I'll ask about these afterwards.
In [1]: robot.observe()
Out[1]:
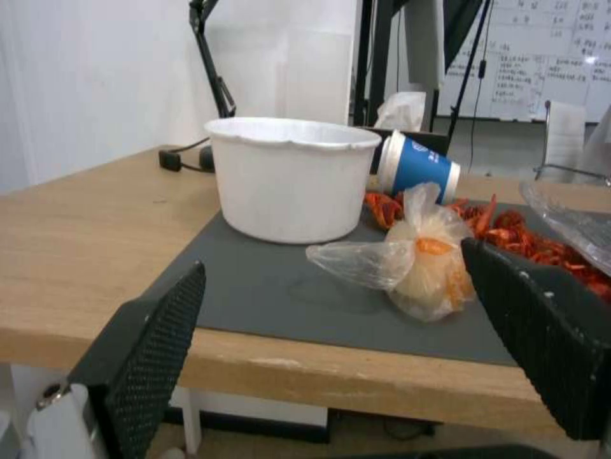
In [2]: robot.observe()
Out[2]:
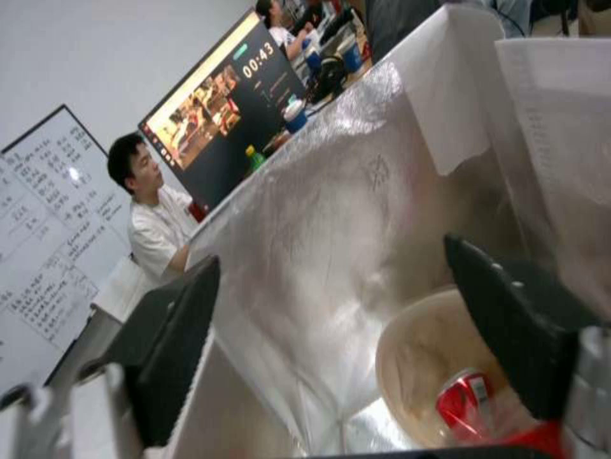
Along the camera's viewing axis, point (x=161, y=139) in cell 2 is 1115 mm out.
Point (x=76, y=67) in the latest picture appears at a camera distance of 2290 mm.
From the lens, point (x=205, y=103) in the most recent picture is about 1170 mm away.
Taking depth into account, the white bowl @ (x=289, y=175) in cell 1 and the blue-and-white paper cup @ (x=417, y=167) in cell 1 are 274 mm apart.
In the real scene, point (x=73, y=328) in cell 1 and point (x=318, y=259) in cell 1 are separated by 191 mm, point to point.
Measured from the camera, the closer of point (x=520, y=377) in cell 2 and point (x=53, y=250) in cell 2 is point (x=520, y=377) in cell 2.
